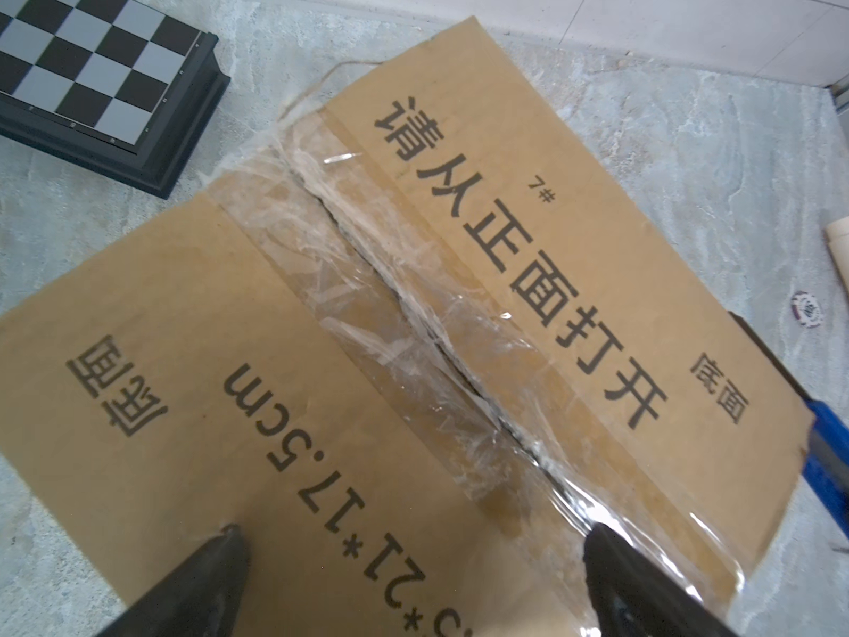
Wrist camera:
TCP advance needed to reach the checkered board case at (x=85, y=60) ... 26.3 centimetres
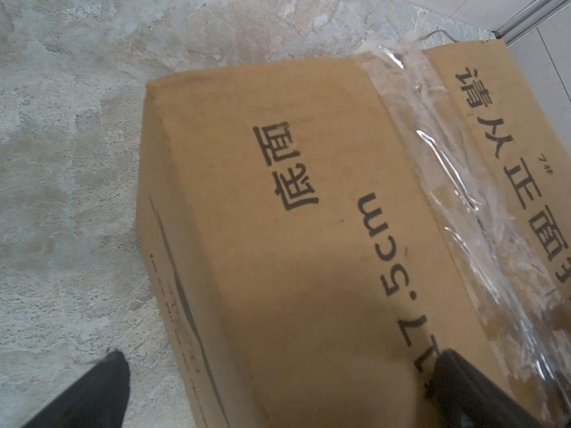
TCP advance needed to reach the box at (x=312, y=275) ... 0.5 centimetres
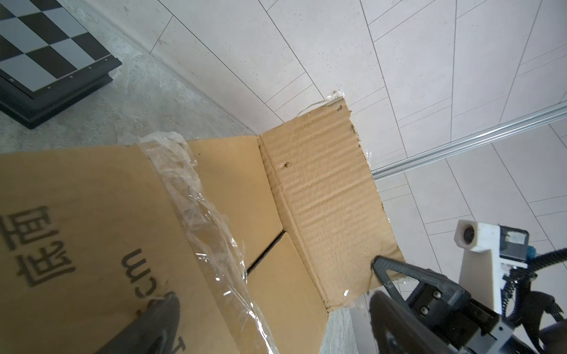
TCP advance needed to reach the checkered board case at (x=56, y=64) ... 18.9 centimetres
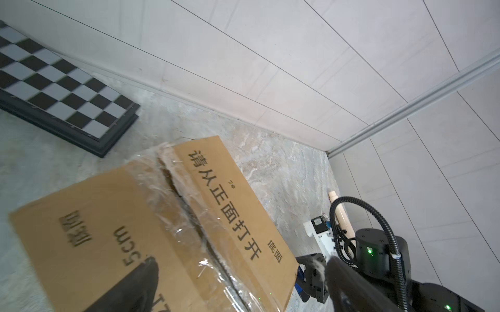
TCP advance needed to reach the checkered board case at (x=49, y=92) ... 26.8 centimetres
